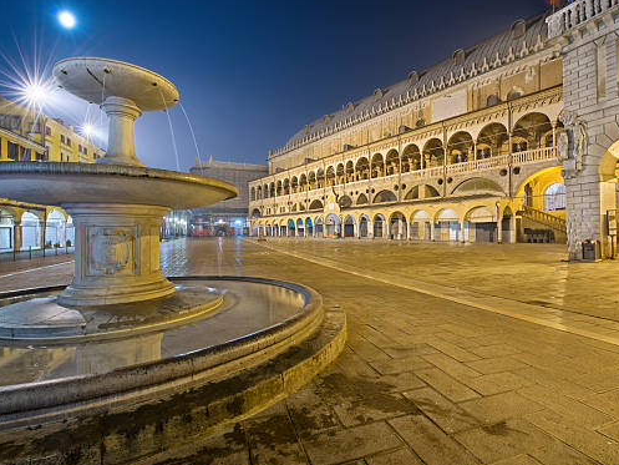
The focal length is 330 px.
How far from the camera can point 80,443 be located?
5.86 feet

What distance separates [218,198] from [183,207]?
1.72 feet

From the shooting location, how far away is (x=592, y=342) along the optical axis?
132 inches

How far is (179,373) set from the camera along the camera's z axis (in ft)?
8.01

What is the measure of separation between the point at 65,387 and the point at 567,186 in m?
15.4

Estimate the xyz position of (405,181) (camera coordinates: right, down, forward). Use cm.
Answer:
(1015, -536, 3407)

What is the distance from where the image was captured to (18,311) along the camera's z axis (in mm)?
4239

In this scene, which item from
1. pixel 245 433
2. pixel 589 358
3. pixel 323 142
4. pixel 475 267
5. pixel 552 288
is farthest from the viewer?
pixel 323 142

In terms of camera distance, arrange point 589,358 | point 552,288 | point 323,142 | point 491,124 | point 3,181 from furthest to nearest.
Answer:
1. point 323,142
2. point 491,124
3. point 552,288
4. point 3,181
5. point 589,358

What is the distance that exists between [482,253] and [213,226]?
6475cm

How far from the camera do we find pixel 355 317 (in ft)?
15.6

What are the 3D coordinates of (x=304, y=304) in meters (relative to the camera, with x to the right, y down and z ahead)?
(-0.05, 0.96, 4.49)

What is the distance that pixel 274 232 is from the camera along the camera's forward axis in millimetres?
60829

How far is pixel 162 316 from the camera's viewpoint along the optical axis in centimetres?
381

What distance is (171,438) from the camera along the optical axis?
6.48 ft

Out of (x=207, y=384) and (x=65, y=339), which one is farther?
(x=65, y=339)

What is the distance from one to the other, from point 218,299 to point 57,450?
2.94 metres

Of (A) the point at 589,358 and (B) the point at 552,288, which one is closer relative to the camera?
(A) the point at 589,358

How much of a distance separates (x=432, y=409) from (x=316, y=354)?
104 cm

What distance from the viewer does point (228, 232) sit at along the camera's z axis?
74.7m

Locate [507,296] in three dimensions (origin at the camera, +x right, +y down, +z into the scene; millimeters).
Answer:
(3605, 1148, 5761)

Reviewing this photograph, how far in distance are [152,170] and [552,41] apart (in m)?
15.7

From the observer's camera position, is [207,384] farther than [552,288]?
No
